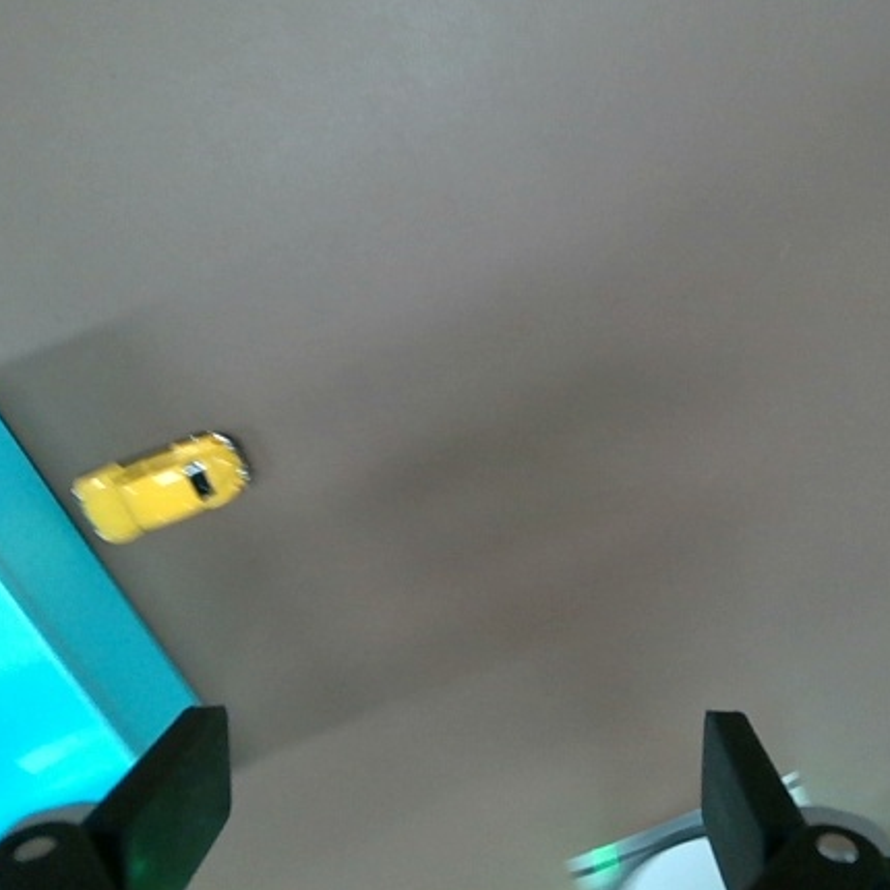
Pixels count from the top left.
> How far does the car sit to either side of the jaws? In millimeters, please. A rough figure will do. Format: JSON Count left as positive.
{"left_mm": 219}
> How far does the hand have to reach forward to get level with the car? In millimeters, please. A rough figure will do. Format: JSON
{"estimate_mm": 338}
